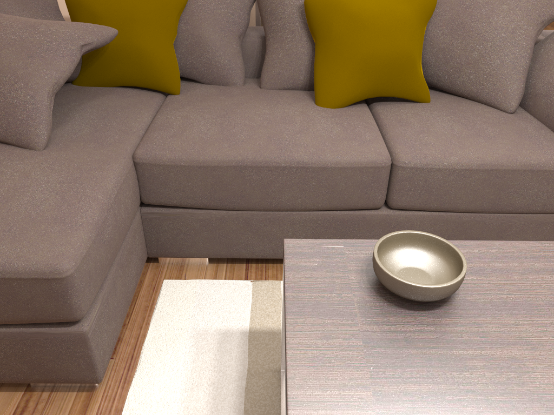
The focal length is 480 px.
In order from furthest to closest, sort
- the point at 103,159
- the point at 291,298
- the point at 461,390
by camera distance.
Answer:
the point at 103,159 → the point at 291,298 → the point at 461,390

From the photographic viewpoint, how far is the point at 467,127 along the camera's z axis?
2006 mm

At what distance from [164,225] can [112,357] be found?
0.55 metres

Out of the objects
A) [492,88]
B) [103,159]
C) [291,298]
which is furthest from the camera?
[492,88]

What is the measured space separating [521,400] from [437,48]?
1.77 meters

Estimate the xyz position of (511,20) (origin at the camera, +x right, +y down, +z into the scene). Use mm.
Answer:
(1013, -808, 2073)

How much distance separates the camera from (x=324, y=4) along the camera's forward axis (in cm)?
214

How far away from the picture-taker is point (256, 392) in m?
1.56

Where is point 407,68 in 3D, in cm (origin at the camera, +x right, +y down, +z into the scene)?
(59, -63, 216)

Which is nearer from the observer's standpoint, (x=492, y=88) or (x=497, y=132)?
(x=497, y=132)

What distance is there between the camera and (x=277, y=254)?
2.06 meters

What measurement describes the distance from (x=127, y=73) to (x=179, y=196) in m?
0.81

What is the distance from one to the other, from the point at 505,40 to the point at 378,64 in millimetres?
547

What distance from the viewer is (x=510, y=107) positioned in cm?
210

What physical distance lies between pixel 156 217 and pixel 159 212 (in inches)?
1.1

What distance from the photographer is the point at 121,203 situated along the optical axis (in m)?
1.68

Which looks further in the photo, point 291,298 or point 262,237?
point 262,237

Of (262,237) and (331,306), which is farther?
(262,237)

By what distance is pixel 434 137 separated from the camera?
1942 millimetres

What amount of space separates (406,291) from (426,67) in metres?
1.58

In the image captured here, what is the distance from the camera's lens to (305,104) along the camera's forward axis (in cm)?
220

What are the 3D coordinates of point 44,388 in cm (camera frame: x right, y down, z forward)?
(-76, 60, 158)

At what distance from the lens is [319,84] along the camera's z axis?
2.19 m
